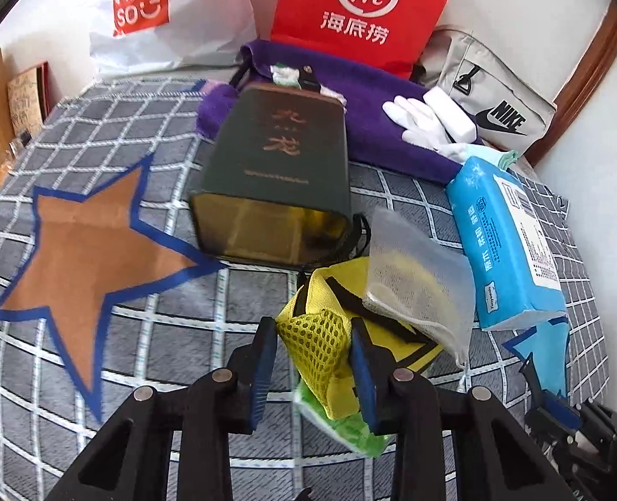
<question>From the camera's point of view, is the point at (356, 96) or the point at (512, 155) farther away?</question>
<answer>The point at (356, 96).</answer>
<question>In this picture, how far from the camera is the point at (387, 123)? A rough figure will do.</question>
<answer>291 millimeters.</answer>
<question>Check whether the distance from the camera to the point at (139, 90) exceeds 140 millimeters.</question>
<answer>Yes.</answer>
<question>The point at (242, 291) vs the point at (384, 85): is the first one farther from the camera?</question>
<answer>No.</answer>
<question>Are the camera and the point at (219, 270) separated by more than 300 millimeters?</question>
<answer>No.</answer>
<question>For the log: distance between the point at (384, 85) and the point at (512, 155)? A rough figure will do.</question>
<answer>212 millimeters.</answer>
